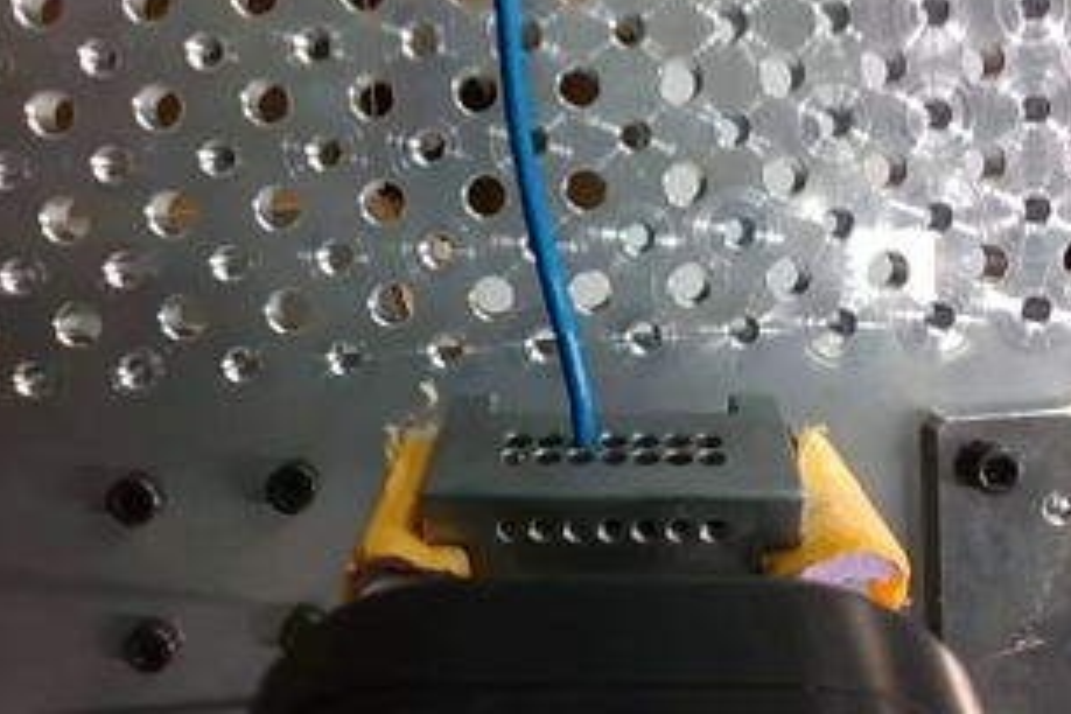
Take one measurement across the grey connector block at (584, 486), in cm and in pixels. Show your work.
Real size ≈ 3.9 cm
Opposite edges: (428, 486), (799, 486)
Apparent size = 799 - 428 = 371 px
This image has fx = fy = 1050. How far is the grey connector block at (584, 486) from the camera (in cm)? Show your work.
Depth = focal length · real size / apparent size = 1050 · 3.9 / 371 = 11.0 cm
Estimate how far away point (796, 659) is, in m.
0.076
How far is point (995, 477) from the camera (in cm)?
21.3
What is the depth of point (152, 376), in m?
0.207
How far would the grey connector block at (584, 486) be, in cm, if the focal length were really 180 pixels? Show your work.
Depth = focal length · real size / apparent size = 180 · 3.9 / 371 = 1.9 cm
